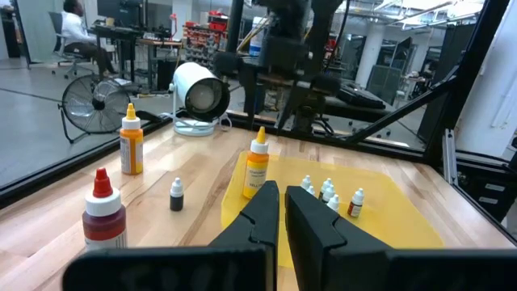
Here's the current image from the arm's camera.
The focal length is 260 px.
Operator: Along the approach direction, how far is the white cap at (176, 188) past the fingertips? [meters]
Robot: 0.252 m forward.
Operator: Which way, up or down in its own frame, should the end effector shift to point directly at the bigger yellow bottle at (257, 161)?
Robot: In the gripper's frame, pointing straight at the bigger yellow bottle at (257, 161) requires the gripper to move down.
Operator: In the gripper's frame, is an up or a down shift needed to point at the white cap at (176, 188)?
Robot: In the gripper's frame, pointing straight at the white cap at (176, 188) requires the gripper to move down.
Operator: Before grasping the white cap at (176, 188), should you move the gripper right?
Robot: Nope
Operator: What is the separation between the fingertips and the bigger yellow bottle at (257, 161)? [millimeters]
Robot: The bigger yellow bottle at (257, 161) is 304 mm away.
